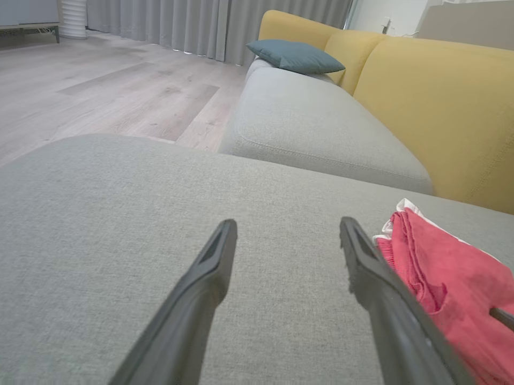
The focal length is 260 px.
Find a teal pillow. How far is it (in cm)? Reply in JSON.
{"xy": [297, 57], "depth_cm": 153.7}
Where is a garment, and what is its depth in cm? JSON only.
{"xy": [461, 284], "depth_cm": 21.6}
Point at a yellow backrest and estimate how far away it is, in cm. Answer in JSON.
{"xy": [507, 118], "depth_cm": 57.0}
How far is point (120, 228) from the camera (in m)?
0.239
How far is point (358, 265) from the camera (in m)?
0.084
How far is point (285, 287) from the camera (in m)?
0.226
